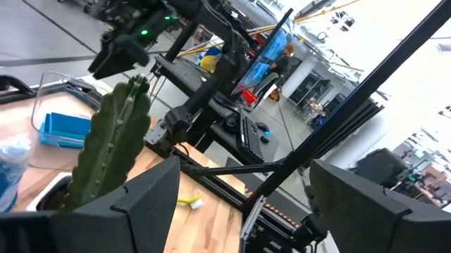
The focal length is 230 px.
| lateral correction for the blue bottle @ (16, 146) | left |
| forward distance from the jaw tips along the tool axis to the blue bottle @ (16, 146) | 8 in |
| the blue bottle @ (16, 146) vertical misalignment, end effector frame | down by 3 in |
